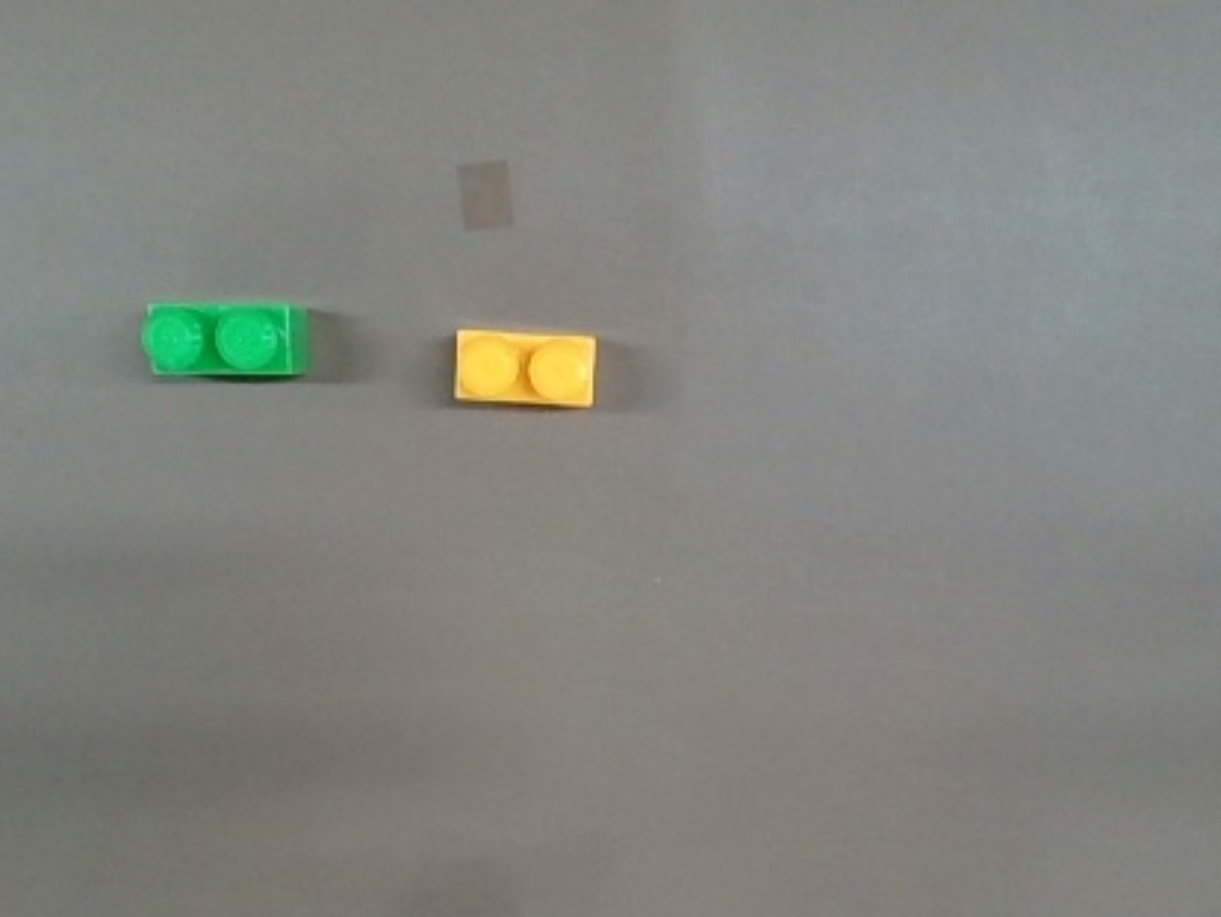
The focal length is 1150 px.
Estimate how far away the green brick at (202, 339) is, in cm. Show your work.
Real span ≈ 7.0 cm
Endpoints: (143, 339), (305, 339)
Span in the image = 305 - 143 = 162 px
Depth = focal length * real span / span in the image = 1150 * 7.0 / 162 = 49.7 cm
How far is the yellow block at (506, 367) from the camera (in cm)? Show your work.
Real span ≈ 6.0 cm
Endpoints: (458, 365), (594, 372)
Span in the image = sqrt((594 - 458)^2 + (372 - 365)^2) = 136 px
Depth = focal length * real span / span in the image = 1150 * 6.0 / 136 = 50.7 cm
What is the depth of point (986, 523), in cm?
57.3
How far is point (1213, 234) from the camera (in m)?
0.55
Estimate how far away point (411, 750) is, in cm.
59.2
